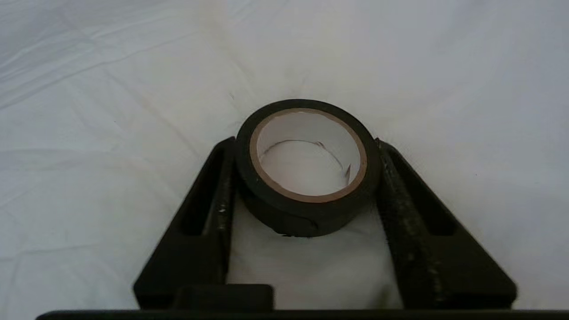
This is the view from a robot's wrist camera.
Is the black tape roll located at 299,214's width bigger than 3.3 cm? Yes.
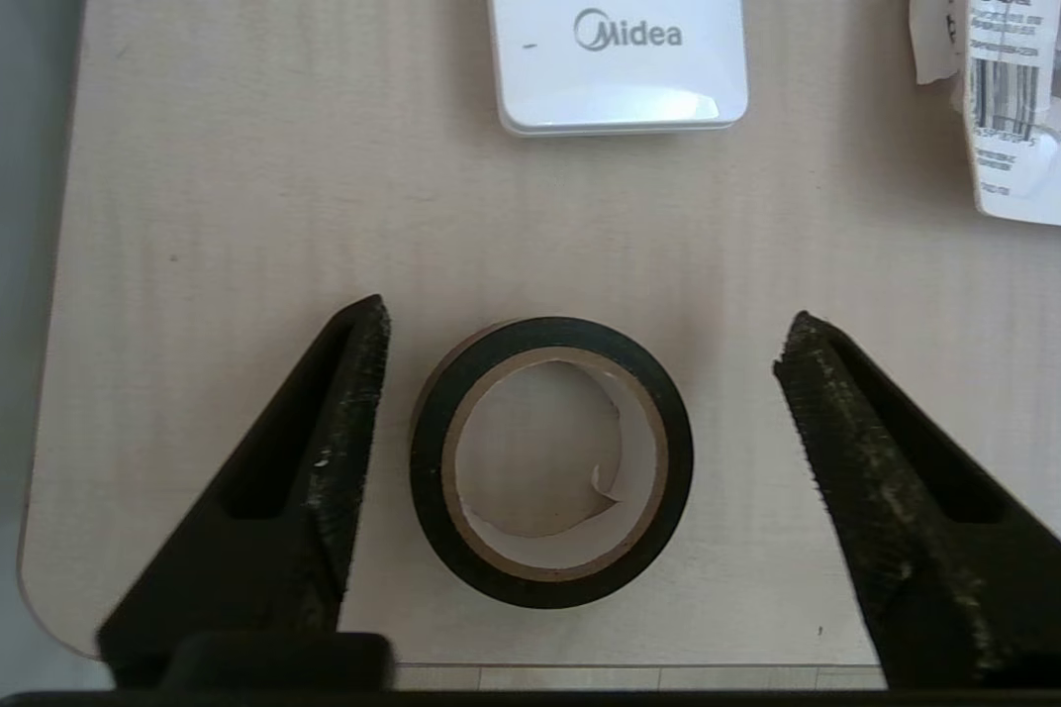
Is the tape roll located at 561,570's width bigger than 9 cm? No.
